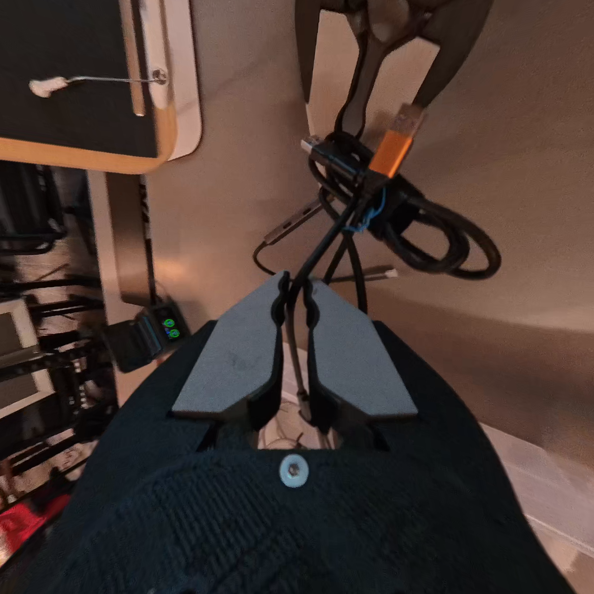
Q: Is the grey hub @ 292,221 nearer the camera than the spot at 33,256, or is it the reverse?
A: The grey hub @ 292,221.
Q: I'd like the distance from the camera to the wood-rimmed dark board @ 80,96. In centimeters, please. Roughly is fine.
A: Approximately 21cm.
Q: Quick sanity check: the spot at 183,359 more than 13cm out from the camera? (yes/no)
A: No.
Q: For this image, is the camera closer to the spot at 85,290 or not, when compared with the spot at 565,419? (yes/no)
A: No.
